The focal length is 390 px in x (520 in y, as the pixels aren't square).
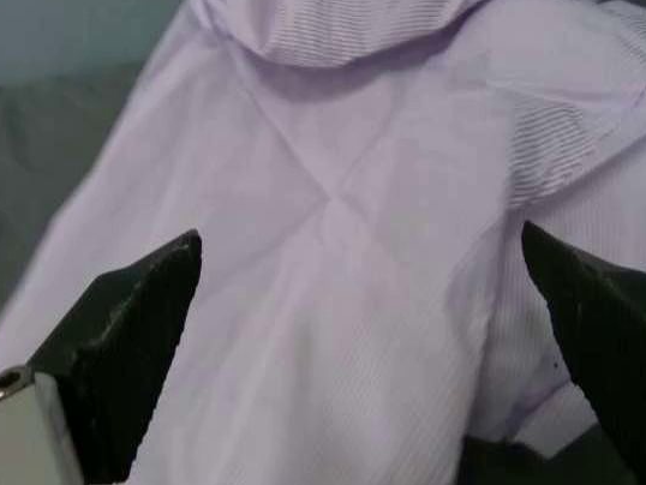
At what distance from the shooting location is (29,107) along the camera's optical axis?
475mm

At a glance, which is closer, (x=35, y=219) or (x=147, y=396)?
(x=147, y=396)

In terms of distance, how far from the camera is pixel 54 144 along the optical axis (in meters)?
0.42

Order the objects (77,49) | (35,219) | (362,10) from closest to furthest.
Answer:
1. (362,10)
2. (35,219)
3. (77,49)

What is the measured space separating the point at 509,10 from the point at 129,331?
24.6 cm

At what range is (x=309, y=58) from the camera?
0.27m

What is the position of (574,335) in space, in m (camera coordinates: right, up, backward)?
(0.067, -0.019, -0.101)

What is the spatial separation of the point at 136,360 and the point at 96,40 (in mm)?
543

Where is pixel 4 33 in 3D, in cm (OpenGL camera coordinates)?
(-42.0, 20.7, -51.5)

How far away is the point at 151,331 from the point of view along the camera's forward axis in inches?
3.85

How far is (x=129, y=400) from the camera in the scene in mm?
88

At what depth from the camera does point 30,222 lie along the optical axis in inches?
14.07

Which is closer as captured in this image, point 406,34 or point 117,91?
point 406,34

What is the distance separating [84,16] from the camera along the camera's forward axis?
49.7cm

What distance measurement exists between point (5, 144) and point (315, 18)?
1.276 feet

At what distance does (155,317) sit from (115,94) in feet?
1.48

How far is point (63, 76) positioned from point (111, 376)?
0.56m

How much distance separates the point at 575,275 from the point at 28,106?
1.922ft

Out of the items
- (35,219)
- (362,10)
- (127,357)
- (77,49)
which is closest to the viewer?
(127,357)

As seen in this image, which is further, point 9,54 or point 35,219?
point 9,54

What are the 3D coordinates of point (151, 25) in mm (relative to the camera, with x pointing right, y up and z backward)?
(-220, 209, -502)

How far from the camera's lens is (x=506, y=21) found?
232 mm

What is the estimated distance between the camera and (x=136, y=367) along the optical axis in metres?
0.09
